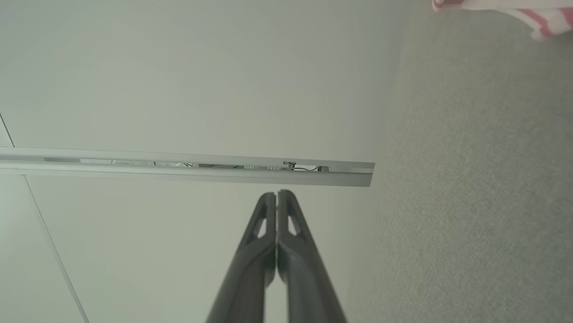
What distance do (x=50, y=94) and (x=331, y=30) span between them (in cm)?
65.0

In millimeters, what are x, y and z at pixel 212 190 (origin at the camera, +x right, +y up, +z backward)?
(-203, -77, -772)

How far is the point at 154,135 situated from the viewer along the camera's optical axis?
69.3 centimetres

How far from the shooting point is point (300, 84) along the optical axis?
2.247ft

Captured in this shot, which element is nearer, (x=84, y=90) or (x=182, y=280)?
(x=84, y=90)

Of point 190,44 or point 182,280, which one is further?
point 182,280

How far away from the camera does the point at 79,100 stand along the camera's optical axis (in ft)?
2.09

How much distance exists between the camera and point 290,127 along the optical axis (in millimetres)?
719

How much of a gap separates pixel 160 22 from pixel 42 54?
0.878 feet

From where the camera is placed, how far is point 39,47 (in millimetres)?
590

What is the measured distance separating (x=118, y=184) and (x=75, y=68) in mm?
291

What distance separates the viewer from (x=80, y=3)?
1.880ft

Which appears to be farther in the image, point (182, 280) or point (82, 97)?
point (182, 280)

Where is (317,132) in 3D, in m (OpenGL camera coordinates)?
(0.076, 0.073, -0.726)

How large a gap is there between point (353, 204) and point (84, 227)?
75.5 centimetres

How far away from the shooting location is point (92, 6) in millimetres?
577

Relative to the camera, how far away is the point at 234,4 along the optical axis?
0.62 metres

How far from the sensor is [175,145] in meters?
0.71

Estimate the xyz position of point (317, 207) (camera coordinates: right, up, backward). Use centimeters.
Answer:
(8.8, -12.9, -81.0)

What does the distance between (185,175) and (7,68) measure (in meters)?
0.45

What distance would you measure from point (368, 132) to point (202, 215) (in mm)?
502
